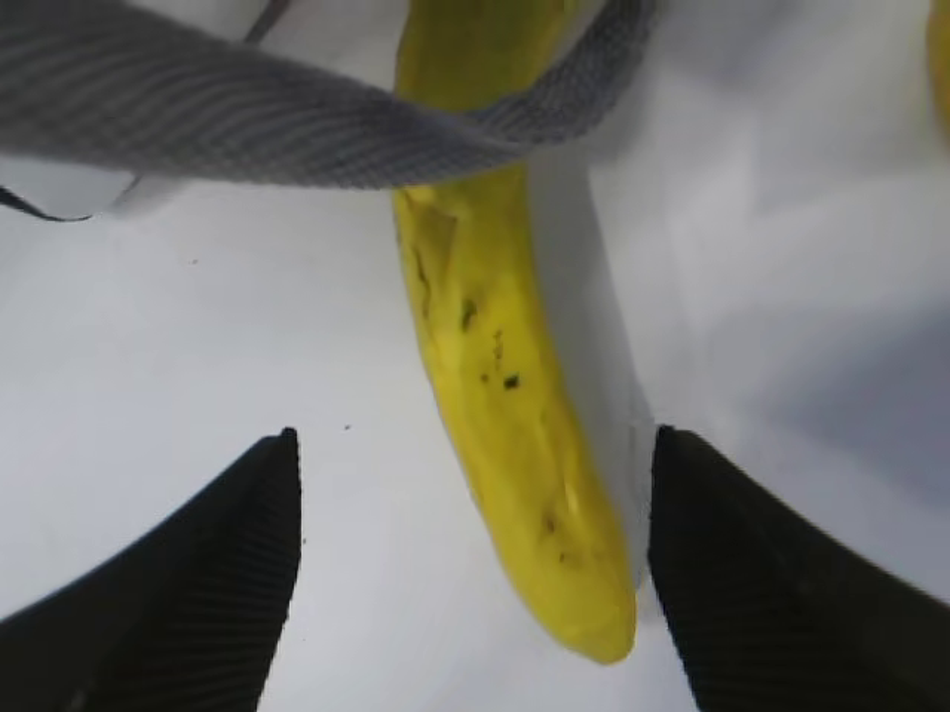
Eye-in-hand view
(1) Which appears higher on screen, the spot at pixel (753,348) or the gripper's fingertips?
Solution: the spot at pixel (753,348)
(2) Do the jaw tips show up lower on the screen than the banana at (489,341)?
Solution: yes
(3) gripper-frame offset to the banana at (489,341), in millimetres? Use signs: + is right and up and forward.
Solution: [+5, +1, +51]
